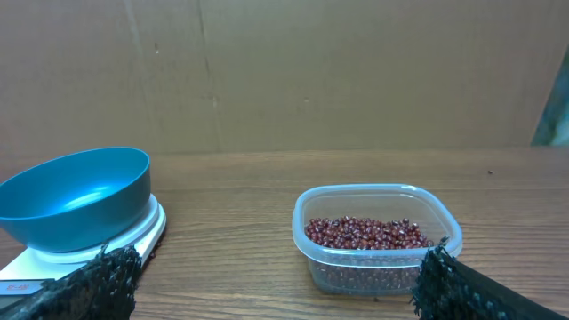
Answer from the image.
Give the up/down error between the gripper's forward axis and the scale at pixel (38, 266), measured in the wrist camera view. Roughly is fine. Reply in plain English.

You need 17 cm down.

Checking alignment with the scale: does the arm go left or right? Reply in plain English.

Left for the scale.

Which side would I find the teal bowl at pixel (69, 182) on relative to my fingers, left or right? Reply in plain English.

Left.

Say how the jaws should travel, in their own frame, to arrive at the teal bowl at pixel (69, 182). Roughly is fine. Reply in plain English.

Shift 30 cm left, 13 cm down and 28 cm forward.

